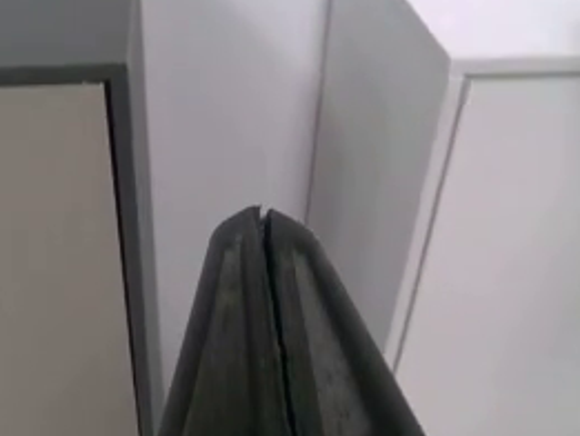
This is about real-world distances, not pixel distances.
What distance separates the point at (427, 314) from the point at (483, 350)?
approximately 6.1 cm

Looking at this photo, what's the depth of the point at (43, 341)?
approximately 45.4 cm

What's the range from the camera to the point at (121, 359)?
approximately 47.6 cm

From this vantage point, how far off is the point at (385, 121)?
approximately 48.6 cm

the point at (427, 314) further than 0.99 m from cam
no

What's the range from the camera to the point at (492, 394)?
approximately 55.2 cm

